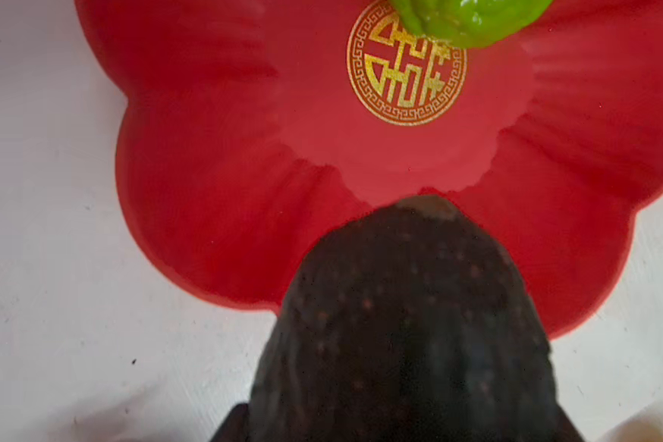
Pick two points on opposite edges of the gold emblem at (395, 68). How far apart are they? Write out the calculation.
True span ~ 5.9 cm
Opposite edges: (349, 39), (453, 105)
Span in the image = sqrt((453 - 349)**2 + (105 - 39)**2) = 123 px
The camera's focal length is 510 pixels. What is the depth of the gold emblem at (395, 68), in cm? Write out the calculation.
Depth = focal length * true span / span in the image = 510 * 5.9 / 123 = 24.5 cm
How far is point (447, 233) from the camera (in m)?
0.08
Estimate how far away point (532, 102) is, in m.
0.26
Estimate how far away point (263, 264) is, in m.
0.20
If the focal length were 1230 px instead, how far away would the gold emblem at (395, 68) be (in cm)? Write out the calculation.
Depth = focal length * true span / span in the image = 1230 * 5.9 / 123 = 59.0 cm
